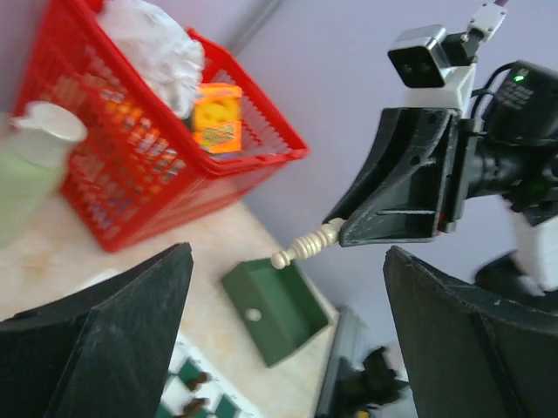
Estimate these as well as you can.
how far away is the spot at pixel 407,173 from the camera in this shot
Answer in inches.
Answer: about 9.7 in
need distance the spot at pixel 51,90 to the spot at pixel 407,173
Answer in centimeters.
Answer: about 45.7 cm
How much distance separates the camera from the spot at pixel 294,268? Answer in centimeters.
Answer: about 77.9 cm
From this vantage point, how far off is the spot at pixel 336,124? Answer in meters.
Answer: about 0.858 m
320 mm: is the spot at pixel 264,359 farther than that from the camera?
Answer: yep
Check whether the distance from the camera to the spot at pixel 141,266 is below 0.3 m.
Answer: yep
